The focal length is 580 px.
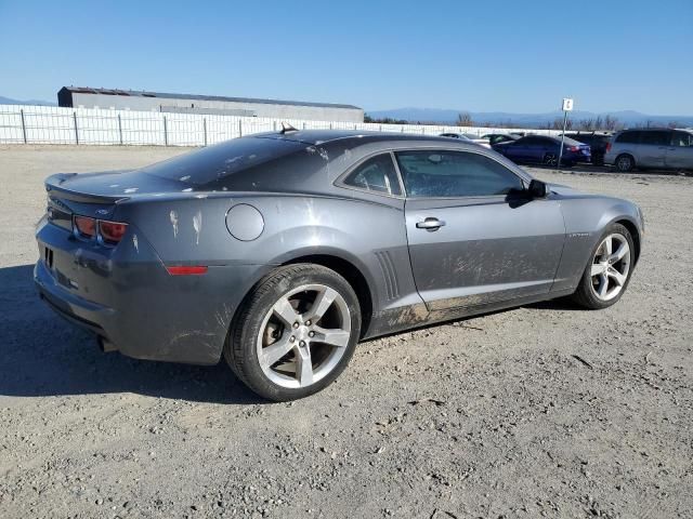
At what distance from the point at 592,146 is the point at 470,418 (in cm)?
2602

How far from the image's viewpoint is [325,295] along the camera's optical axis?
3.27m

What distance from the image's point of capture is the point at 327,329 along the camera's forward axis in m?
3.38

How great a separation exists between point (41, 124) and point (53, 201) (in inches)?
1164

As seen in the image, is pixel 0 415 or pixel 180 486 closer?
pixel 180 486

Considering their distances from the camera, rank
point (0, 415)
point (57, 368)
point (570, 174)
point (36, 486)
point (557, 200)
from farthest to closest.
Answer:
point (570, 174) → point (557, 200) → point (57, 368) → point (0, 415) → point (36, 486)

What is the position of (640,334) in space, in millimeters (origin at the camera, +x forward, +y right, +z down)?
(4512, 2270, 581)

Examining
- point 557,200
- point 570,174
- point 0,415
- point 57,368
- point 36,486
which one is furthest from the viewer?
point 570,174

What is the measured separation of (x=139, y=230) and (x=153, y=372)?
114 centimetres

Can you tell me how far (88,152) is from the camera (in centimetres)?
2577

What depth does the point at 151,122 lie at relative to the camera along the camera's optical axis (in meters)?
33.1

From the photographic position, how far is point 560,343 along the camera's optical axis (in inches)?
168

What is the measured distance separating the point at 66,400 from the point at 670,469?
310cm

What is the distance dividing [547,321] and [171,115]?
3299 cm

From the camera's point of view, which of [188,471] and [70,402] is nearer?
[188,471]

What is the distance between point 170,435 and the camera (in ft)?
9.53

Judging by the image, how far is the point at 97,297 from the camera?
9.61 feet

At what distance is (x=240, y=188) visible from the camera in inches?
127

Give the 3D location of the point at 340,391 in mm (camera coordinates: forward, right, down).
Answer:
(3434, -35, 779)

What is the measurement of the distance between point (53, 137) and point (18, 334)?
2920cm

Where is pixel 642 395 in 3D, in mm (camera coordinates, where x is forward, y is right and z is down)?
(3504, 1776, 815)

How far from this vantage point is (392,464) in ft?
8.89
